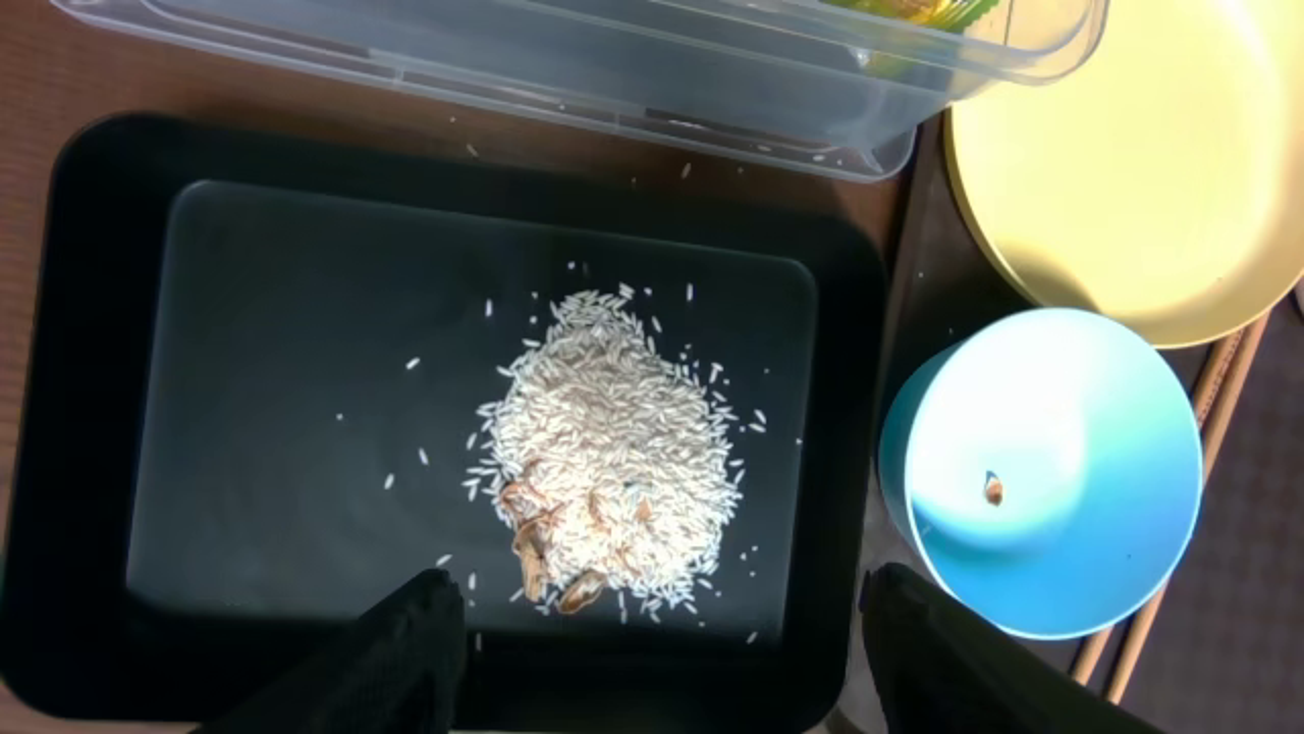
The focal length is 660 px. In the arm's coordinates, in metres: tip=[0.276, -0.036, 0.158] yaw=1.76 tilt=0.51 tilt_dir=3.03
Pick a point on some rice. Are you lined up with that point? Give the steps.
Rice: pixel (608, 425)
Going straight down, the gripper lands at: (585, 467)
Gap right in the picture ≈ 0.008 m
Gap up in the picture ≈ 0.016 m
Picture right, in the arm's axes = (cos(yaw), sin(yaw)) = (cos(1.76), sin(1.76)) = (-0.188, 0.982)
Picture up, in the arm's axes = (-sin(yaw), cos(yaw)) = (-0.982, -0.188)
Move = gap right × picture right + gap up × picture up = 0.008 × (-0.188, 0.982) + 0.016 × (-0.982, -0.188) = (-0.017, 0.005) m
Target = tip + move = (0.276, -0.036) + (-0.017, 0.005) = (0.259, -0.031) m
Length of the move = √((-0.017)² + 0.005²) = 0.018 m
Lined up (within 0.02 m)? 0.018 < 0.02, so yes
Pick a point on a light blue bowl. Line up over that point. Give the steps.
Light blue bowl: pixel (1048, 406)
Going straight down, the gripper lands at: (585, 467)
Gap right in the picture ≈ 0.194 m
Gap up in the picture ≈ 0.024 m
Picture right, in the arm's axes = (cos(yaw), sin(yaw)) = (cos(1.76), sin(1.76)) = (-0.188, 0.982)
Picture up, in the arm's axes = (-sin(yaw), cos(yaw)) = (-0.982, -0.188)
Move = gap right × picture right + gap up × picture up = 0.194 × (-0.188, 0.982) + 0.024 × (-0.982, -0.188) = (-0.060, 0.186) m
Target = tip + move = (0.276, -0.036) + (-0.060, 0.186) = (0.216, 0.150) m
Length of the move = √((-0.060)² + 0.186²) = 0.195 m
Lined up already (within 0.02 m)? 0.195 ≥ 0.02, so no
